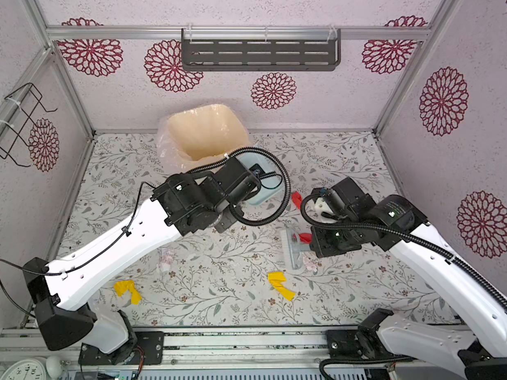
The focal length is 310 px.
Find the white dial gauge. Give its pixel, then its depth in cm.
(27, 369), 69.4 cm
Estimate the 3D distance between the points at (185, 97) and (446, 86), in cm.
85.1
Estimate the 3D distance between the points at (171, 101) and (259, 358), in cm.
87.0
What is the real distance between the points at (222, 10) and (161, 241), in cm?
73.7
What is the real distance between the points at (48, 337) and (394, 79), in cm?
122.4
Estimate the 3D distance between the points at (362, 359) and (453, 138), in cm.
66.6
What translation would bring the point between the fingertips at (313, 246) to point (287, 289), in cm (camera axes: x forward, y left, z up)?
11.3, 3.9, -15.1
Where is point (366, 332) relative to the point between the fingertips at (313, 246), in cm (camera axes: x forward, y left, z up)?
-5.7, -10.0, -17.5
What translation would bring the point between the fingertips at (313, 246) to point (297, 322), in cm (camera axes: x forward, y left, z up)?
6.6, 2.1, -21.8
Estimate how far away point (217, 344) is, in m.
0.775
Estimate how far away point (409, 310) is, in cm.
82.2
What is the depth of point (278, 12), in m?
0.915
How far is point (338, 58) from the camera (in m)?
0.926
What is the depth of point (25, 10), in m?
0.865
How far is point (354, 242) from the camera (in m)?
0.575
